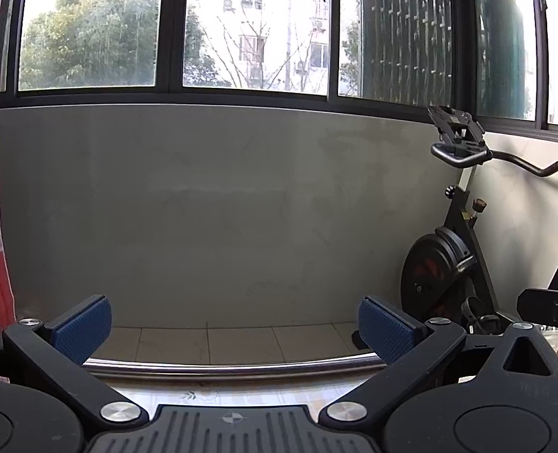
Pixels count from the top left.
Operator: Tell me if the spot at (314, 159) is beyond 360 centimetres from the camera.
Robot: no
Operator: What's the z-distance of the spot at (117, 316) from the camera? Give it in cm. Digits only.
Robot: 158
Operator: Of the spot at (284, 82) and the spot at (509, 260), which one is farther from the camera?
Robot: spot at (284, 82)
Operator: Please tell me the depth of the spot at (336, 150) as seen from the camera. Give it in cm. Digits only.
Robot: 159
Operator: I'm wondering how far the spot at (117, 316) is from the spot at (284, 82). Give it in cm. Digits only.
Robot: 129
